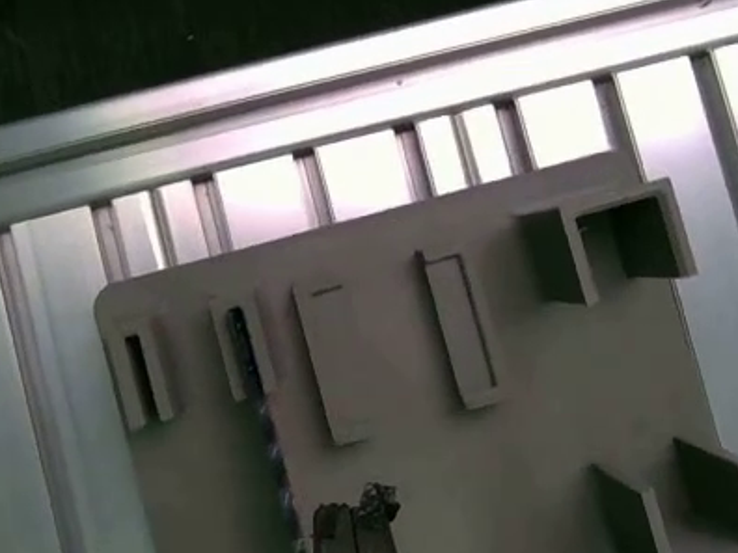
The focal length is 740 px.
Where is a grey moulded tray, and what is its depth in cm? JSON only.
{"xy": [476, 352], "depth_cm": 26.0}
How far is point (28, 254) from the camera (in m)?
0.275
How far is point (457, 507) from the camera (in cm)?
26.6
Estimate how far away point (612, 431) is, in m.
0.269
